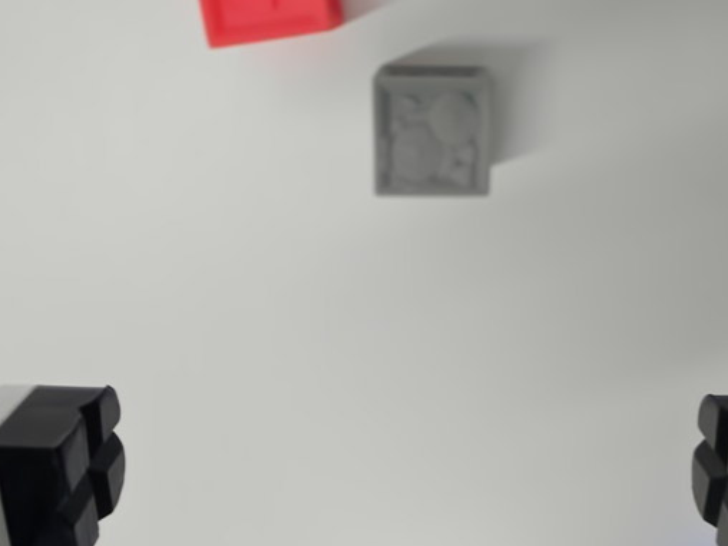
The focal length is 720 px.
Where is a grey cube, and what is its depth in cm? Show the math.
Location: (433, 129)
Endpoints: (376, 131), (490, 131)
Size in the image = 490 - 376 = 114 px
Real size ≈ 5.1 cm
Distance = focal length · real size / size in the image = 720 · 5.1 / 114 = 32.2 cm
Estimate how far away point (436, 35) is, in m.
0.36
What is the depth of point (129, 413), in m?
0.43
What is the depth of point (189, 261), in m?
0.40
